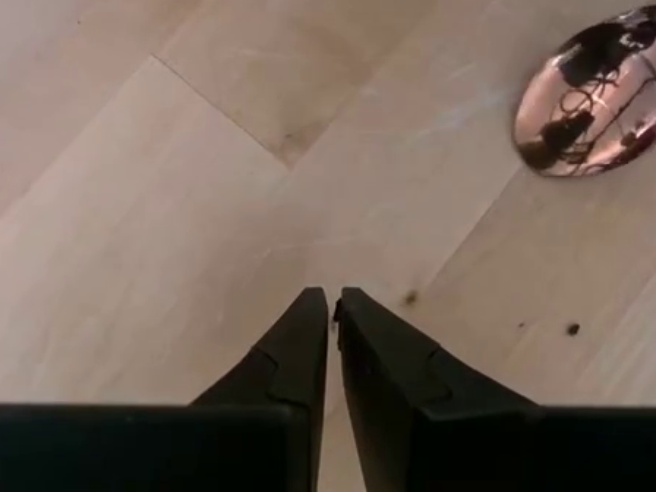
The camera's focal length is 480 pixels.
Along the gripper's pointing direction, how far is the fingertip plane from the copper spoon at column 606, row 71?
Roughly 1.3 in.

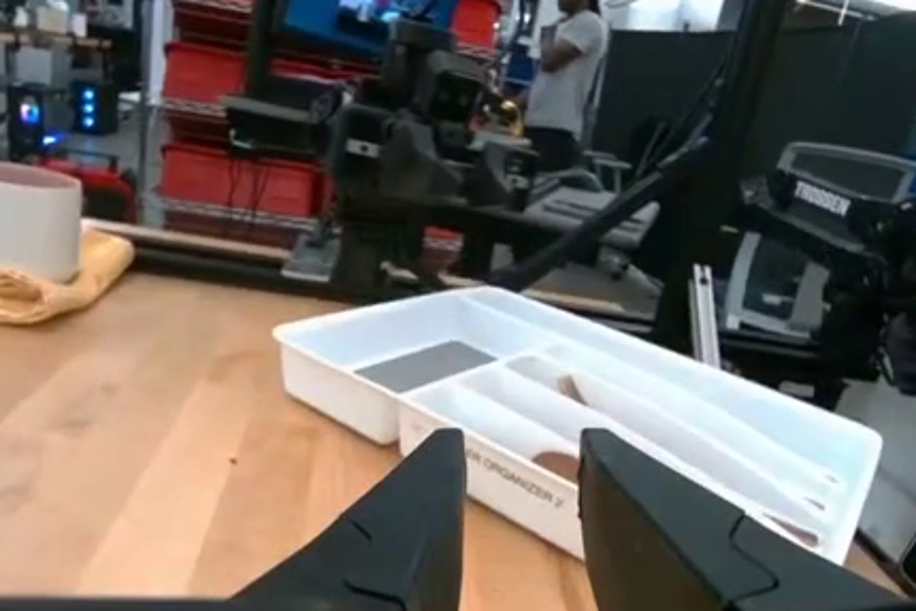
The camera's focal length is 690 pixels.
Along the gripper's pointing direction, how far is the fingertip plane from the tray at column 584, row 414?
Roughly 14.1 in.

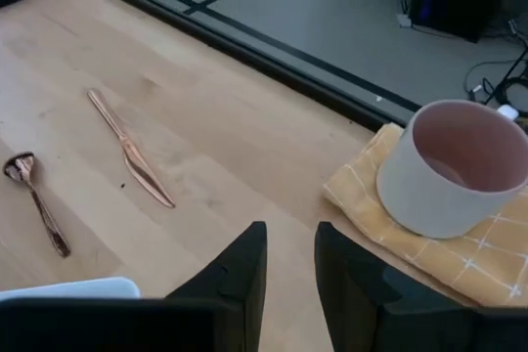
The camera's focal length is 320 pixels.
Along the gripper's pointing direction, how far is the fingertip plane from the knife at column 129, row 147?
Roughly 10.6 in.

